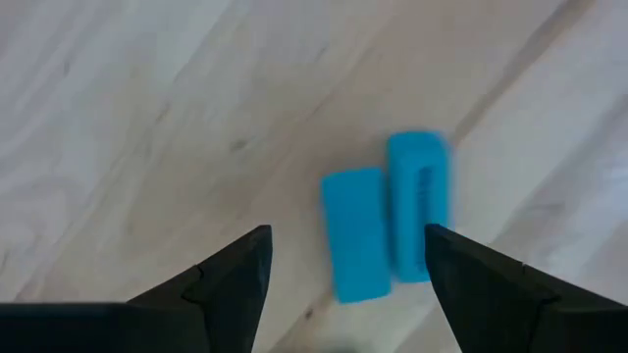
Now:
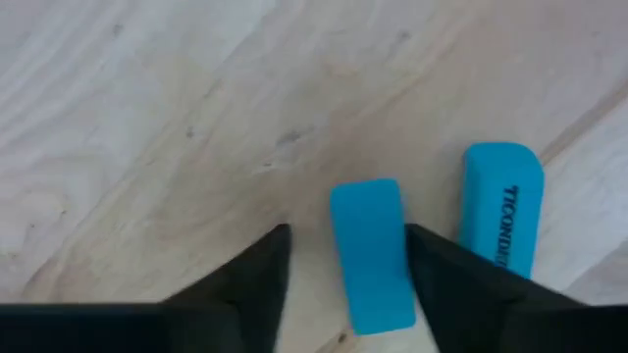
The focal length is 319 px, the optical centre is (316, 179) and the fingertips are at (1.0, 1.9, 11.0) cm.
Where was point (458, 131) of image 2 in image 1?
[379, 123]
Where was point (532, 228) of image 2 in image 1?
[443, 200]
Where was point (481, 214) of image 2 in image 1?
[401, 194]
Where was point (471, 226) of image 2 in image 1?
[395, 203]
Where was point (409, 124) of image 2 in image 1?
[338, 123]
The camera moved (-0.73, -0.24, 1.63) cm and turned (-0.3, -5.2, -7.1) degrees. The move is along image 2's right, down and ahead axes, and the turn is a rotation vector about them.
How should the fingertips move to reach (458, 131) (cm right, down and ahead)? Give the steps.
Same point in image 1: (379, 123)
Lens distortion: small
Corrected for the turn = (379, 123) rotated by (0.3, 5.2, 7.1) degrees = (416, 130)
Parallax in x = 416 - 458 = -42 px
Pixels from centre = 416 - 316 = 100 px
Depth = (focal length * move right - pixels from centre * move ahead) / parallax = (319 * (-0.73) - 100 * 1.63) / (-42) = (-232.87 - 163) / (-42) = -395.87 / (-42) = 9.4 cm
Right of the camera = (x - centre x) * depth / focal length = (458 - 316) * 9.4 / 319 = 4.2 cm
Down from the camera = (y - centre y) * depth / focal length = (131 - 179) * 9.4 / 319 = -1.4 cm
Offset = (right, down, depth) - fingertips = (4.2, -1.4, 9.4) - (1.0, 1.9, 11.0) = (3.2, -3.3, -1.6) cm
Would the fingertips close on that exact spot? no
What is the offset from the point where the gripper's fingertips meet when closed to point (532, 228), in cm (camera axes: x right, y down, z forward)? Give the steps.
Same point in image 1: (443, 200)
Lens distortion: small
Corrected for the turn = (443, 200) rotated by (0.3, 5.2, 7.1) degrees = (474, 217)
Parallax in x = 474 - 532 = -58 px
Pixels from centre = 474 - 316 = 158 px
Depth = (focal length * move right - pixels from centre * move ahead) / parallax = (319 * (-0.73) - 158 * 1.63) / (-58) = (-232.87 - 257.54) / (-58) = -490.41 / (-58) = 8.5 cm
Right of the camera = (x - centre x) * depth / focal length = (532 - 316) * 8.5 / 319 = 5.8 cm
Down from the camera = (y - centre y) * depth / focal length = (228 - 179) * 8.5 / 319 = 1.3 cm
Offset = (right, down, depth) - fingertips = (5.8, 1.3, 8.5) - (1.0, 1.9, 11.0) = (4.8, -0.6, -2.5) cm
Would the fingertips close on that exact spot? maybe
